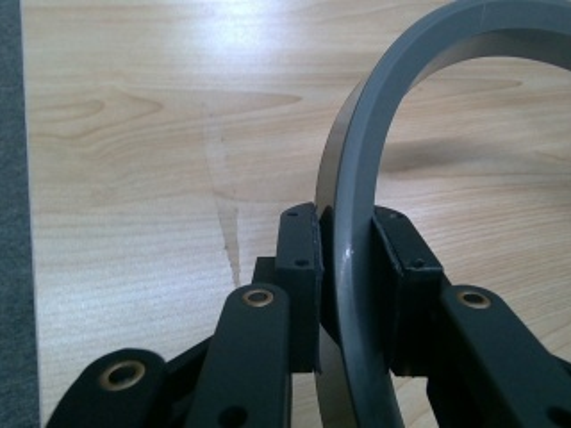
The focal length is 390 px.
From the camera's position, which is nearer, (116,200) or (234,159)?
(116,200)

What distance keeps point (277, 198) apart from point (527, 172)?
0.537 ft

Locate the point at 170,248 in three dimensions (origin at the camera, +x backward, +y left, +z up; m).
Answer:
(-0.161, 0.047, -0.014)

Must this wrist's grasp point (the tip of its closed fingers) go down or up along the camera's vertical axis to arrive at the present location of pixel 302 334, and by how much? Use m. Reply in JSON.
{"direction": "down", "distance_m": 0.018}

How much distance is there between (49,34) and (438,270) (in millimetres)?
209

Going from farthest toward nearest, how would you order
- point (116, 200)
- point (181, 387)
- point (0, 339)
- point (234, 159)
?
point (0, 339) → point (234, 159) → point (116, 200) → point (181, 387)

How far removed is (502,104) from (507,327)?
243mm

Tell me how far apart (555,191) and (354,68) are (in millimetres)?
147

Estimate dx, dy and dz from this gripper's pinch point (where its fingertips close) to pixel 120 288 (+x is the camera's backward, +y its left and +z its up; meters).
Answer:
(-0.039, 0.079, -0.022)

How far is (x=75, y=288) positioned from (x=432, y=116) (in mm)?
207

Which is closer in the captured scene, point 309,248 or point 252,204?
point 309,248

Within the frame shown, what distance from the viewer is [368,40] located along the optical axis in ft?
0.812

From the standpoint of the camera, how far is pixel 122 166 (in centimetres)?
17.1

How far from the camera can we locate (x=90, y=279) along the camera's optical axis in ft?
0.489

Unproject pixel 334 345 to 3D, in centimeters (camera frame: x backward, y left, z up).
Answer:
(-8.3, -1.1, -2.8)

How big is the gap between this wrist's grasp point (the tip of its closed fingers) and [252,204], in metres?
0.075

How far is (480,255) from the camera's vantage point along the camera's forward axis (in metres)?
0.198

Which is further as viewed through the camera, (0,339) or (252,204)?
(0,339)

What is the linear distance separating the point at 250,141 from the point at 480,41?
10.8 cm

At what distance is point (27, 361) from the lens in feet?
2.249

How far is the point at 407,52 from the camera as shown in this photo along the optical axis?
0.115 metres

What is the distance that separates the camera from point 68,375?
13.5 centimetres

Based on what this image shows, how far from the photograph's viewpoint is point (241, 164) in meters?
0.186

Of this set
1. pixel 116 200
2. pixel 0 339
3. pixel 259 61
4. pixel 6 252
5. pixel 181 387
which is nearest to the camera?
pixel 181 387

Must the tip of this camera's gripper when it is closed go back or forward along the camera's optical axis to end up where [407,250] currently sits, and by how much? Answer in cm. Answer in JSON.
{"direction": "back", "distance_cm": 3.4}

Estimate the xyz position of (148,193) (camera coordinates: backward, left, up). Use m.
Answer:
(-0.169, 0.058, 0.009)

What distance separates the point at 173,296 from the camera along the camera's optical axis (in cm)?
15.4
